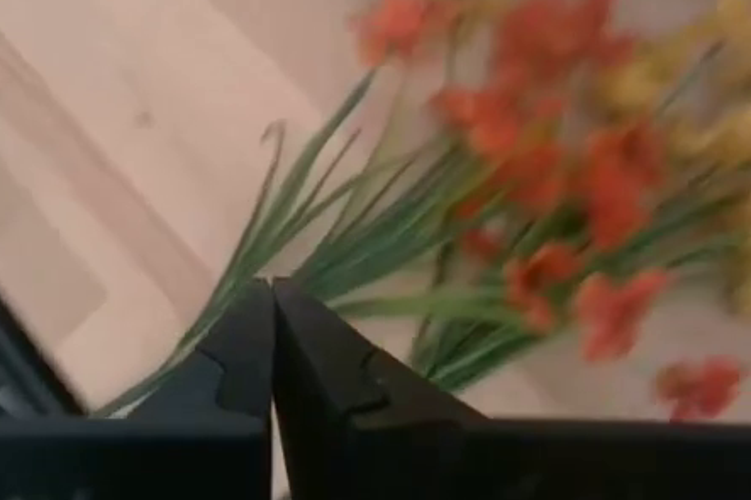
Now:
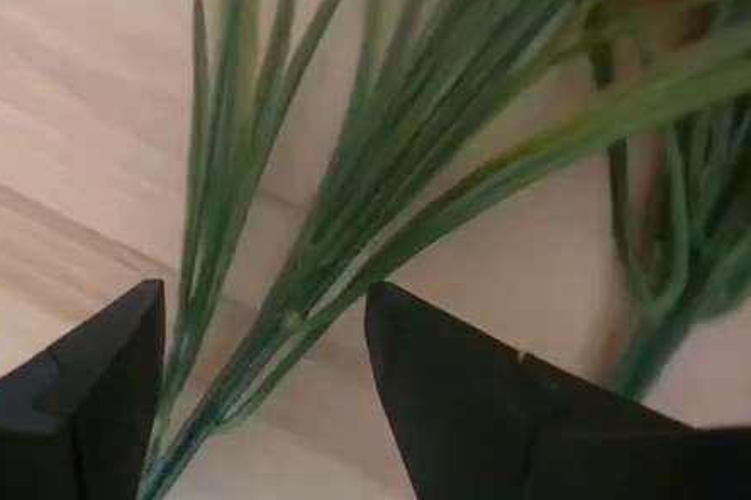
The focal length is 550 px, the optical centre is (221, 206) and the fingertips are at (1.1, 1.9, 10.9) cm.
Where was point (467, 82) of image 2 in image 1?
[368, 261]
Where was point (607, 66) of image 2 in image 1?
[442, 274]
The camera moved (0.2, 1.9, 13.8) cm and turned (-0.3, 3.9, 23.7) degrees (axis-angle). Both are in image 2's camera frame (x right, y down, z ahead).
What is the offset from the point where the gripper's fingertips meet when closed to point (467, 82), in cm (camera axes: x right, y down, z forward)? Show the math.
In image 1: (368, 261)
Lens distortion: small
Corrected for the turn = (368, 261) rotated by (0.3, -3.9, -23.7) degrees = (338, 202)
Disparity in x = 338 − 467 = -129 px
Pixels from centre = 338 − 221 = 117 px
Depth = (focal length × move right − pixels from centre × move ahead) / disparity = (550 × 0.2 − 117 × 13.8) / (-129) = (110 − 1614.6) / (-129) = -1504.6 / (-129) = 11.7 cm
Right of the camera = (x − centre x) × depth / focal length = (467 − 221) × 11.7 / 550 = 5.2 cm
Down from the camera = (y − centre y) × depth / focal length = (82 − 206) × 11.7 / 550 = -2.6 cm
Offset = (right, down, depth) − fingertips = (5.2, -2.6, 11.7) − (1.1, 1.9, 10.9) = (4.1, -4.5, 0.8) cm
Would closing now pinch that exact spot? no
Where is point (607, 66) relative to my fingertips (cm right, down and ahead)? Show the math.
In image 1: (442, 274)
Lens distortion: small
Corrected for the turn = (442, 274) rotated by (0.3, -3.9, -23.7) degrees = (408, 185)
Disparity in x = 408 − 607 = -199 px
Pixels from centre = 408 − 221 = 187 px
Depth = (focal length × move right − pixels from centre × move ahead) / disparity = (550 × 0.2 − 187 × 13.8) / (-199) = (110 − 2580.6) / (-199) = -2470.6 / (-199) = 12.4 cm
Right of the camera = (x − centre x) × depth / focal length = (607 − 221) × 12.4 / 550 = 8.7 cm
Down from the camera = (y − centre y) × depth / focal length = (66 − 206) × 12.4 / 550 = -3.2 cm
Offset = (right, down, depth) − fingertips = (8.7, -3.2, 12.4) − (1.1, 1.9, 10.9) = (7.6, -5.1, 1.5) cm
Would closing now pinch that exact spot? no
